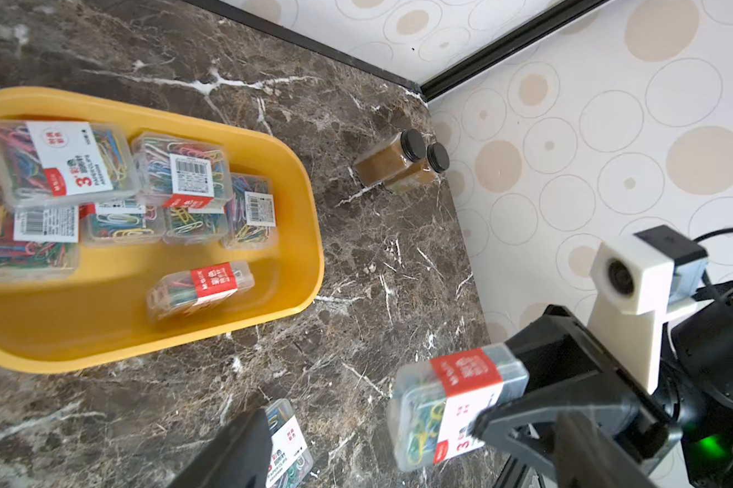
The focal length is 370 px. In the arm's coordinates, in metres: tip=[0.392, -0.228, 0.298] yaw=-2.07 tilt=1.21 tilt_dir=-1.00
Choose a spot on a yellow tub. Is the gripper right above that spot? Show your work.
Yellow tub: pixel (66, 325)
Where the gripper would land: (77, 432)
Gap right in the picture: about -0.029 m
Gap up in the picture: about 0.061 m
Picture right, in the arm's axes = (cos(yaw), sin(yaw)) = (cos(-2.07), sin(-2.07)) = (-0.479, -0.878)
Picture up, in the arm's axes = (-sin(yaw), cos(yaw)) = (0.878, -0.479)
Move = gap right * picture right + gap up * picture up = -0.029 * (-0.479, -0.878) + 0.061 * (0.878, -0.479) = (0.067, -0.004) m
Goal = tip + move = (0.392, -0.228) + (0.067, -0.004) = (0.459, -0.232) m
Length of the move = sqrt(0.067^2 + (-0.004)^2) = 0.067 m
Lined up (within 0.02 m)? 0.067 >= 0.02, so no
